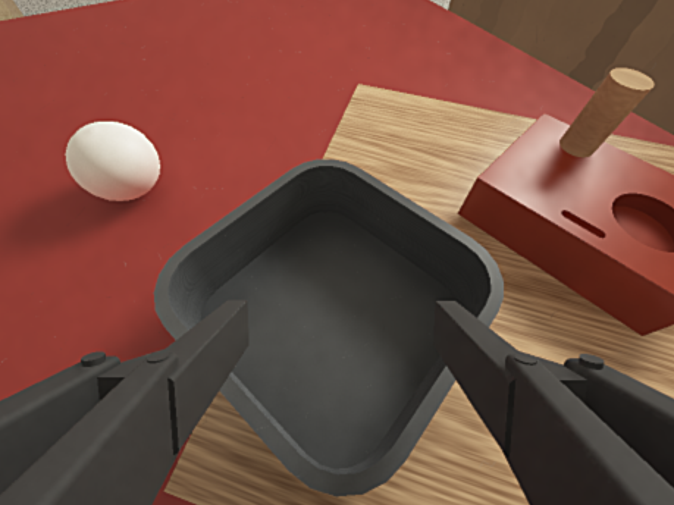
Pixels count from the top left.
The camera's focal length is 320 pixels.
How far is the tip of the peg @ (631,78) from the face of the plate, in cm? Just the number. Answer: 5.3
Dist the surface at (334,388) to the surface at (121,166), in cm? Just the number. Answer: 20.1
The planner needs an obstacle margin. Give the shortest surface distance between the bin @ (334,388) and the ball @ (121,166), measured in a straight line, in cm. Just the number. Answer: 9.1
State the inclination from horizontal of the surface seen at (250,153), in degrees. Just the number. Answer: 0
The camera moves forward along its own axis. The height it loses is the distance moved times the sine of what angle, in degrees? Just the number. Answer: 58
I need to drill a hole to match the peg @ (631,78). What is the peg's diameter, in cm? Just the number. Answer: 2.5
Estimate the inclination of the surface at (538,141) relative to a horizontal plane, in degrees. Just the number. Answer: 0
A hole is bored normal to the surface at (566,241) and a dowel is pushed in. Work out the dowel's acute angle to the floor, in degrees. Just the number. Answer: 1
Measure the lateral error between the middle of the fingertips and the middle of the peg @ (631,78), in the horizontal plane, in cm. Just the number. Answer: 23.8
